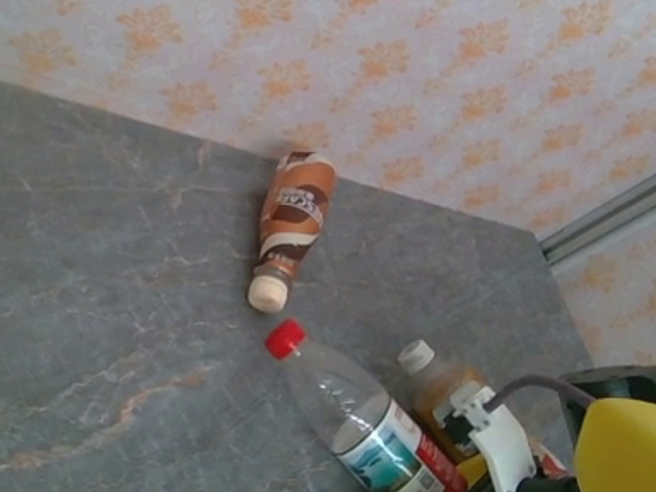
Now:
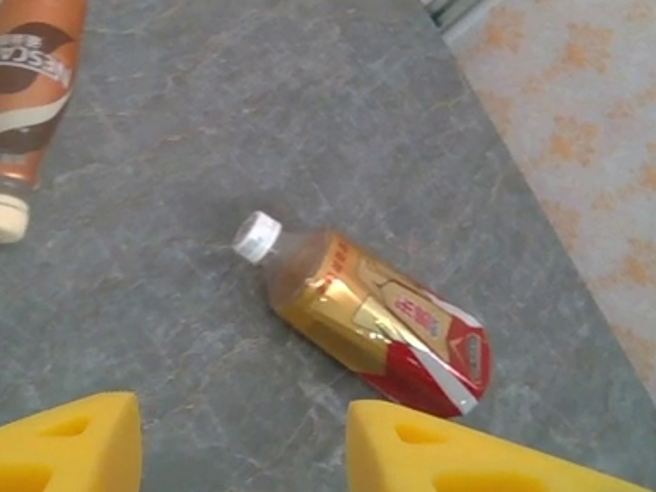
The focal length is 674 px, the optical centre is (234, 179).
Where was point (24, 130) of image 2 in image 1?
[296, 246]
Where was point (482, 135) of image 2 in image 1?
[574, 349]
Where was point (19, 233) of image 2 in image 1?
[280, 306]
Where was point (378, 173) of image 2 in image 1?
[493, 349]
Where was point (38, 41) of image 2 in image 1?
[312, 197]
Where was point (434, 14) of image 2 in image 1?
[545, 250]
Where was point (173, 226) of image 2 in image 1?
[358, 337]
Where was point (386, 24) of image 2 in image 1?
[509, 248]
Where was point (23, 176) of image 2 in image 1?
[289, 273]
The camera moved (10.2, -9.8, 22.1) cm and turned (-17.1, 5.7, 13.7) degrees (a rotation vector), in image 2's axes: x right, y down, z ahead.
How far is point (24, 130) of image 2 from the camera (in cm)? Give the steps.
In image 1: (296, 246)
Lens distortion: small
Corrected for the turn = (296, 246) rotated by (17.1, -5.7, -13.7) degrees = (219, 36)
Disparity in x = 219 - 24 = 195 px
Pixels from centre = 219 - 234 = -15 px
Depth = (focal length * move right - pixels from centre * move ahead) / disparity = (674 * 10.2 - (-15) * 22.1) / 195 = (6874.8 - (-331.5)) / 195 = 7206.3 / 195 = 37.0 cm
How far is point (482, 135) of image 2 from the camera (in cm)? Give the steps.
In image 1: (574, 349)
Lens distortion: small
Corrected for the turn = (574, 349) rotated by (17.1, -5.7, -13.7) degrees = (495, 71)
Disparity in y = 71 - 135 = -64 px
Pixels from centre = 71 - 179 = -108 px
Depth = (focal length * move down - pixels from centre * move ahead) / disparity = (674 * (-9.8) - (-108) * 22.1) / (-64) = (-6605.2 - (-2386.8)) / (-64) = -4218.4 / (-64) = 65.9 cm
